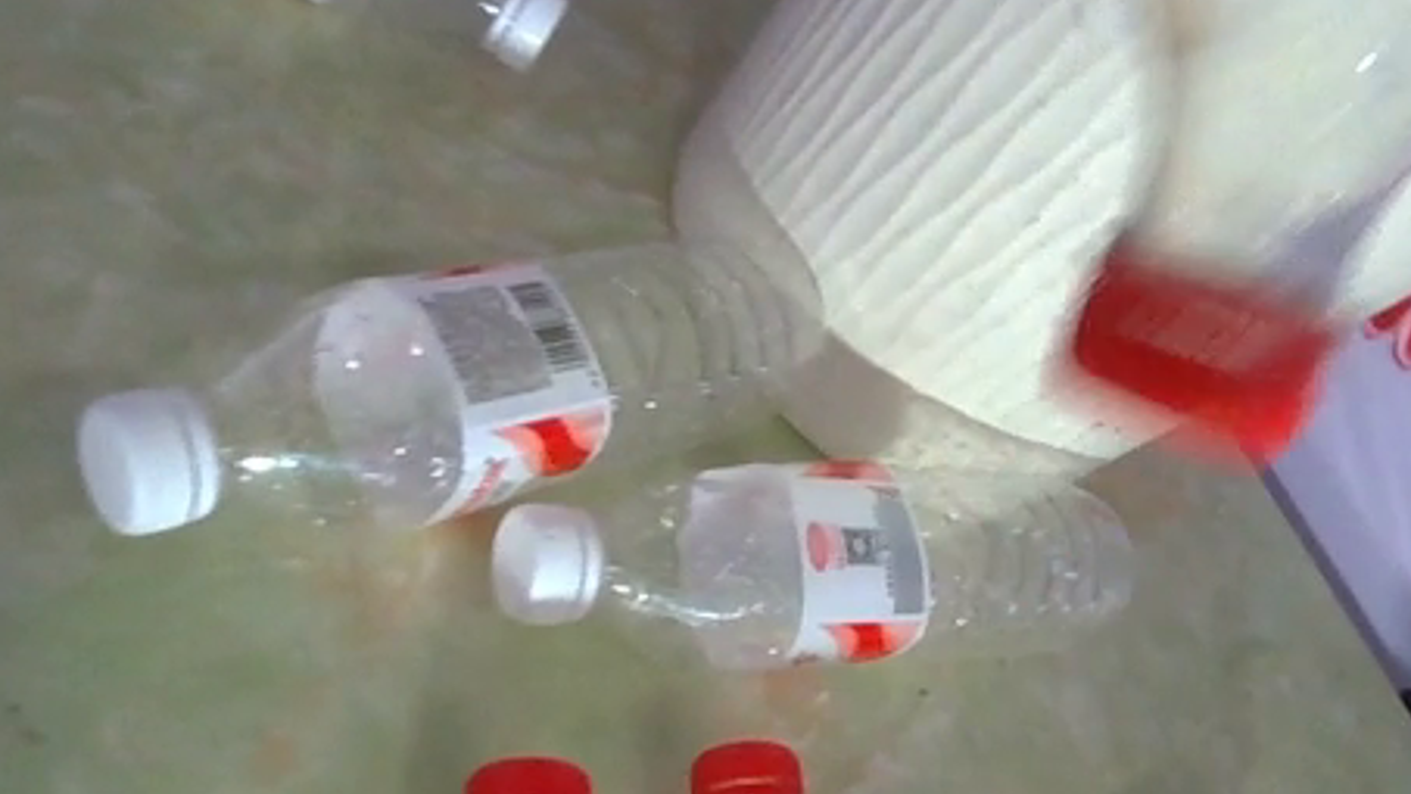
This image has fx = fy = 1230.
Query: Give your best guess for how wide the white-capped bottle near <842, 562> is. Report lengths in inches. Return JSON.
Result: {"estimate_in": 2.2}
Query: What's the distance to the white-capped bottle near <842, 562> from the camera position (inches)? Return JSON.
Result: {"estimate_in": 13.8}
